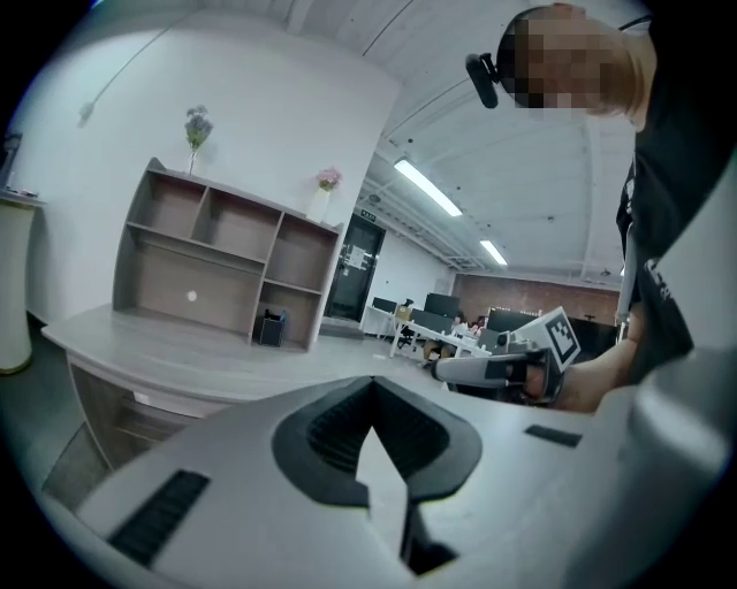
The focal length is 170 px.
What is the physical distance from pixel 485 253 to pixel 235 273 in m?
3.98

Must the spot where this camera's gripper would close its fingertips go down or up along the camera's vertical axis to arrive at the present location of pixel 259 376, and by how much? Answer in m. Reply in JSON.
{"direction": "down", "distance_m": 0.154}

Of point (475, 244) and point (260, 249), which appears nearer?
point (260, 249)

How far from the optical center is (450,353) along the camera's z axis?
87.10 inches

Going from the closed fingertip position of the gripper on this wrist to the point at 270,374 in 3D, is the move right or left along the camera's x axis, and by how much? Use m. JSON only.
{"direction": "left", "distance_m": 0.268}

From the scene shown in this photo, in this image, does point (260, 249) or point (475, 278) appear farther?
point (475, 278)

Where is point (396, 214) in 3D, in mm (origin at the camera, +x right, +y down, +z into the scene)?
(484, -1416, 2908)

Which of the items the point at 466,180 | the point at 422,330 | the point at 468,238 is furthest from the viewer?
the point at 468,238

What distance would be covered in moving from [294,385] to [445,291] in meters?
4.45

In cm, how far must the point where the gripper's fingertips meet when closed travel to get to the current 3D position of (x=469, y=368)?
7.8

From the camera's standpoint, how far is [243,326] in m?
0.57

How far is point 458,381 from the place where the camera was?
12.9 cm

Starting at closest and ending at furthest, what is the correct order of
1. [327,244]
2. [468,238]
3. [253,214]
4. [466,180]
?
[253,214] < [327,244] < [466,180] < [468,238]

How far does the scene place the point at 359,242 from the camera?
3220 mm

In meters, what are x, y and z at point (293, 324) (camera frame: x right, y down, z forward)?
(-0.310, 0.126, 0.669)

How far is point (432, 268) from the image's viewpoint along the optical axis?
4.00 meters

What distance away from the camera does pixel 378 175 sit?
1970 mm

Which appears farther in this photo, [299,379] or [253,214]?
[253,214]

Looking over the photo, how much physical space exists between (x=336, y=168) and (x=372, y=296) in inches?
110.84

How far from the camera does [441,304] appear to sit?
7.002 ft

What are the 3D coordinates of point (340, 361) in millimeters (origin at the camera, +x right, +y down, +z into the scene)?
(-348, 812, 1986)

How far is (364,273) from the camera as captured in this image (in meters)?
3.36

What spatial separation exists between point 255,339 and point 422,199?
8.321 feet

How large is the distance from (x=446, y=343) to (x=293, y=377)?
2.34 m

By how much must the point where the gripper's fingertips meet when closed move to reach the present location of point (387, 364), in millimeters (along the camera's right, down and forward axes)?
(239, 906, 2164)

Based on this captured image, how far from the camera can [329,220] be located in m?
0.70

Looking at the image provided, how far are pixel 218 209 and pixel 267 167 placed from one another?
9.96 inches
